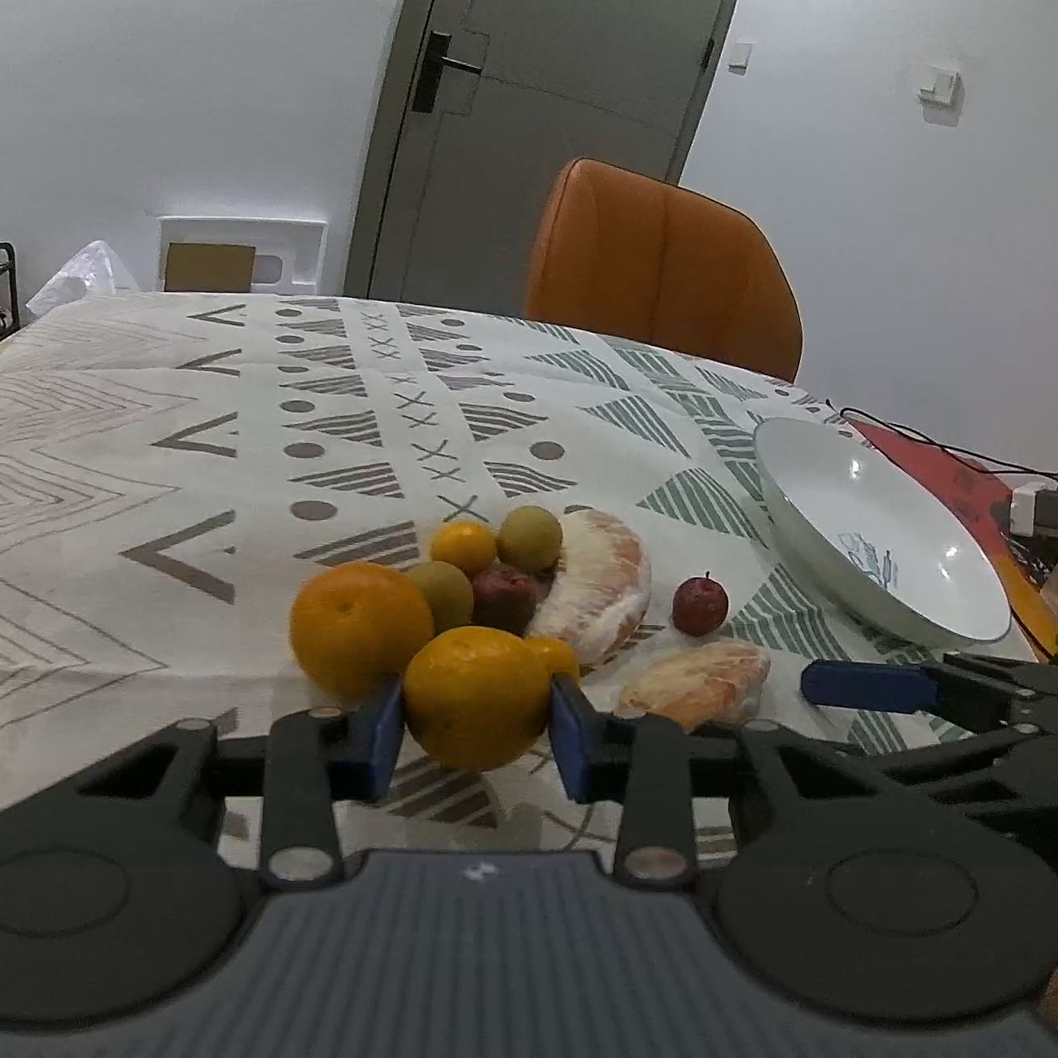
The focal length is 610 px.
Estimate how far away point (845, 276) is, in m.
0.99
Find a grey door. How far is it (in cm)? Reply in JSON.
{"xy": [535, 123], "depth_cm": 133.1}
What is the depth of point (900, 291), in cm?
86.3
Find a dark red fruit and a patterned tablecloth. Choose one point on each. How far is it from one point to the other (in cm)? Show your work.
Dark red fruit: pixel (504, 599), depth ≈ 21.2 cm
Patterned tablecloth: pixel (80, 530), depth ≈ 19.7 cm
Offset in the image plane ≈ 16.5 cm
Depth offset = 21.2 - 19.7 = 1.5 cm
Total distance = √(offset in the image plane² + depth offset²) = √(16.5² + 1.5²) = 16.6 cm
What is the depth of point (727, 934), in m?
0.05
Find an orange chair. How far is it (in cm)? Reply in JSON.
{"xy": [657, 261], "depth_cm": 74.8}
